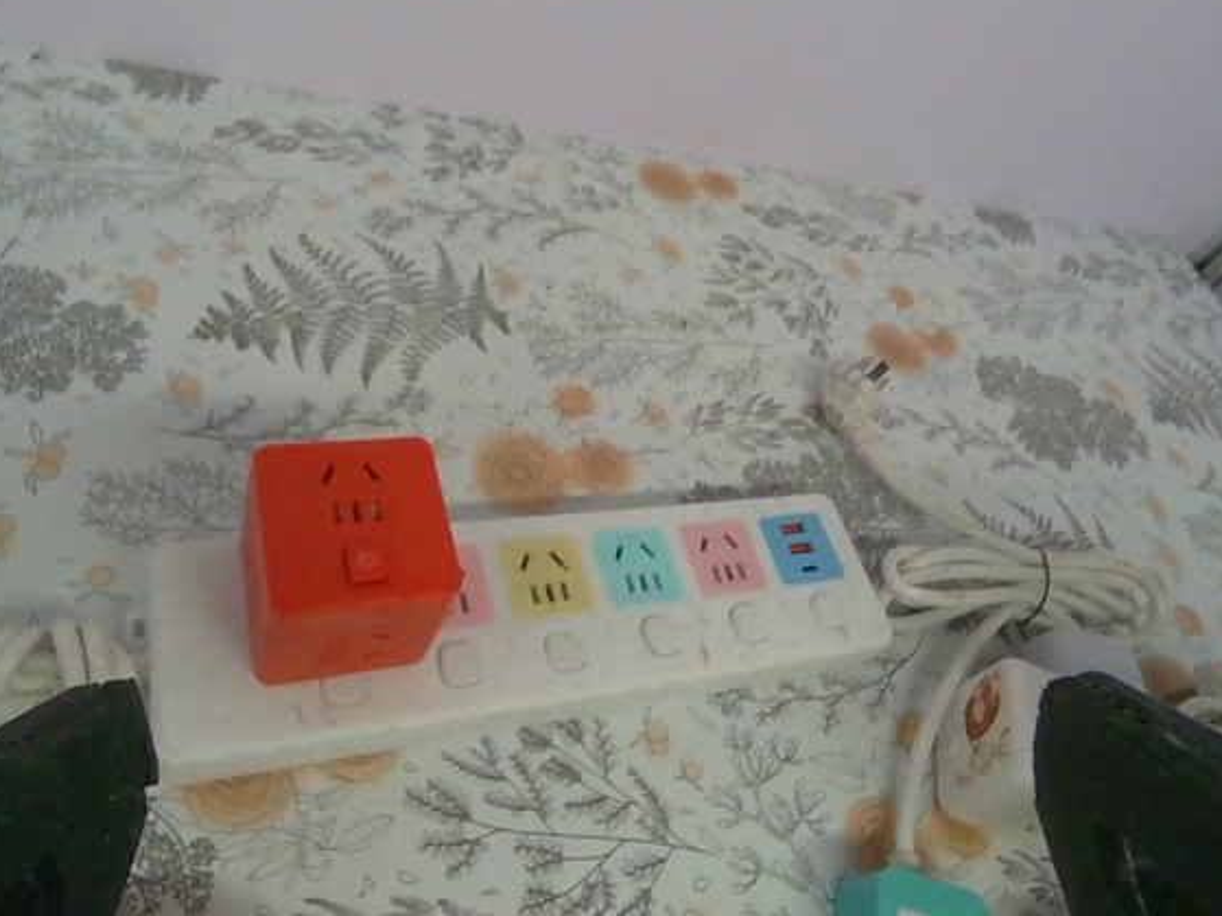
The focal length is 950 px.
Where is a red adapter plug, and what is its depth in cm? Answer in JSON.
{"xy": [348, 538], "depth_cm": 29.3}
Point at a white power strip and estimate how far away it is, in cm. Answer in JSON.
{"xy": [630, 604], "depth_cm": 38.1}
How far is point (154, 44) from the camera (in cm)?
52.0
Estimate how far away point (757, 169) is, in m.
0.668
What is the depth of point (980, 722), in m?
0.394
